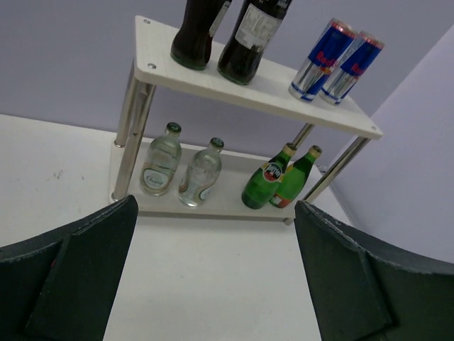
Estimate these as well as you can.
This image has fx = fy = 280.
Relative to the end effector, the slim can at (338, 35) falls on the right.
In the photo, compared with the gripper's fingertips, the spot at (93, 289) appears lower.
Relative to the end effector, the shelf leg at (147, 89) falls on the left.
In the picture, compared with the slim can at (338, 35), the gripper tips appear lower.
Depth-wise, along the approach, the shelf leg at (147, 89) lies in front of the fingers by 9.8 inches.
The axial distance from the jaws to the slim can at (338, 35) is 14.3 inches.
